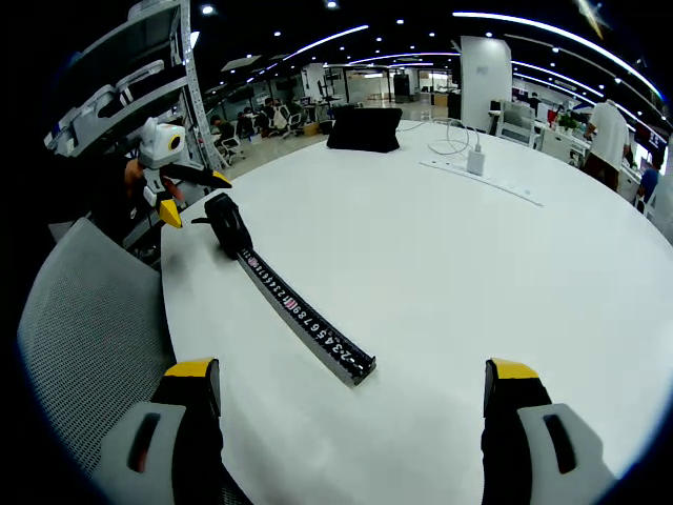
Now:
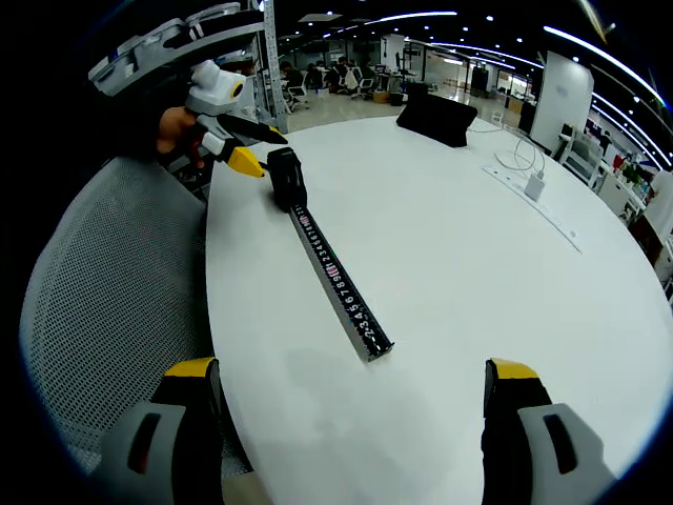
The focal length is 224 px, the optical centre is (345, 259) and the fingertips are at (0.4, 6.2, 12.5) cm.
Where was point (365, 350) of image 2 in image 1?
[348, 375]
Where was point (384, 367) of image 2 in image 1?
[373, 387]
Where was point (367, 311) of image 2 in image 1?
[337, 334]
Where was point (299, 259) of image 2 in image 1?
[256, 300]
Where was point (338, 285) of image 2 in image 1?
[299, 316]
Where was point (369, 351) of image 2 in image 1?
[351, 374]
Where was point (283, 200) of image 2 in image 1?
[229, 247]
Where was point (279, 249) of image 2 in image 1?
[234, 295]
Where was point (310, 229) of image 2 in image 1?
[260, 269]
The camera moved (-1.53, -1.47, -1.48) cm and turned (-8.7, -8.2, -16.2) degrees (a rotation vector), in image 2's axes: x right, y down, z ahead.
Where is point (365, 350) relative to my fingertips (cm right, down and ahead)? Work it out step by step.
Same point in image 1: (348, 375)
Lens distortion: too large to triangulate
Estimated depth ≈ 18.5 cm
Right of the camera ≈ 1.8 cm
Down from the camera ≈ 8.1 cm
Offset = (right, down, depth) − fingertips = (1.8, 8.1, 18.5) − (0.4, 6.2, 12.5) = (1.4, 1.9, 6.0) cm
Between the fingers? no
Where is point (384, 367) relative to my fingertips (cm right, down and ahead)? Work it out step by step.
Same point in image 1: (373, 387)
Lens distortion: too large to triangulate
Estimated depth ≈ 18.4 cm
Right of the camera ≈ 3.5 cm
Down from the camera ≈ 9.8 cm
Offset = (right, down, depth) − fingertips = (3.5, 9.8, 18.4) − (0.4, 6.2, 12.5) = (3.1, 3.6, 5.9) cm
Between the fingers? no
